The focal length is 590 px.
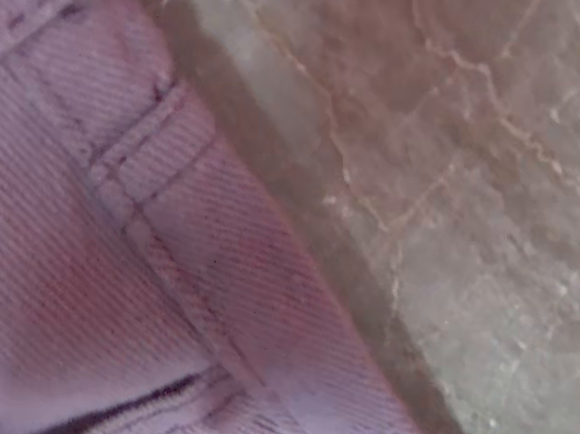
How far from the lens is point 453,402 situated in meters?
0.142

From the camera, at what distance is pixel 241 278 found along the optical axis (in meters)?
0.103

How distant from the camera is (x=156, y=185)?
94mm

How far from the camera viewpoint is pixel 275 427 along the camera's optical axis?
0.372 feet

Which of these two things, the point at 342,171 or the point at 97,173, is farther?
the point at 342,171

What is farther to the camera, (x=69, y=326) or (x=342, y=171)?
(x=342, y=171)

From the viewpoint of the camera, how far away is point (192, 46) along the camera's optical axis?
0.330 feet

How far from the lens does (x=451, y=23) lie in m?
0.120

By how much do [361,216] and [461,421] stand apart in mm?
50

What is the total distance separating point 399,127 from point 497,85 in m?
0.020

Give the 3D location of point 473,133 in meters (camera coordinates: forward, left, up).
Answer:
(0.127, -0.031, 0.015)

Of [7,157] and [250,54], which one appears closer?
[7,157]

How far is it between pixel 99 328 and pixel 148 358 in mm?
10

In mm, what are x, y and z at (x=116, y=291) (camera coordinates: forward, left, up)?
(95, 28, -12)

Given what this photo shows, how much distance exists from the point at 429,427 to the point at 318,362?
4.0 centimetres

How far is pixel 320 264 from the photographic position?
12.1cm

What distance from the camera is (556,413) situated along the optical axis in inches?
6.04

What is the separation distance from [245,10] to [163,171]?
0.030m

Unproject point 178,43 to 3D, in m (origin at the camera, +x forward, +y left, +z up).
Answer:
(0.099, 0.019, 0.028)

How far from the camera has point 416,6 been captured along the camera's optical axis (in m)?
0.116
